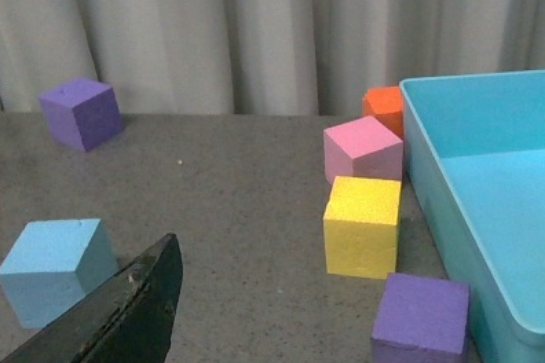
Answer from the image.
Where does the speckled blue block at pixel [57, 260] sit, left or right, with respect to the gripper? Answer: Left, as far as I can tell.
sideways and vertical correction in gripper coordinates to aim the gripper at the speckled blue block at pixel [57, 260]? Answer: Shift 22.4 cm left and 21.6 cm down.
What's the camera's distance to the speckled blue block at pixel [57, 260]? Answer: About 40.0 cm from the camera.
